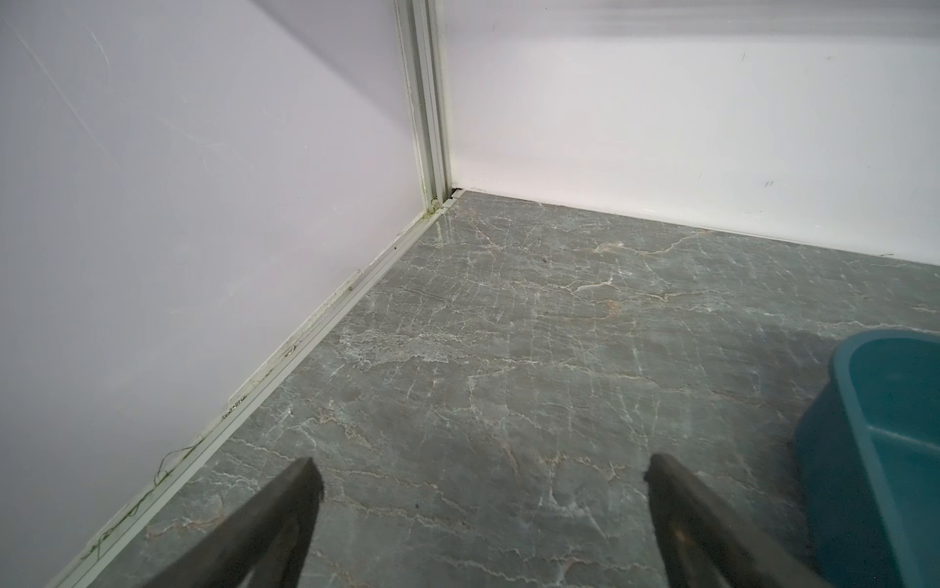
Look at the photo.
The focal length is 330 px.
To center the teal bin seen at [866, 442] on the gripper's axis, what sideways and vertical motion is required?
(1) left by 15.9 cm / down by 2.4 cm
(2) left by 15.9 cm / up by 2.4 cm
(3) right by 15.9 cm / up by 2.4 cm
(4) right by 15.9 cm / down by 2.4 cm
(4) right by 15.9 cm / down by 2.4 cm

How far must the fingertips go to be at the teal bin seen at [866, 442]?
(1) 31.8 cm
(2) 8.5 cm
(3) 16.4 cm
(3) 16.4 cm

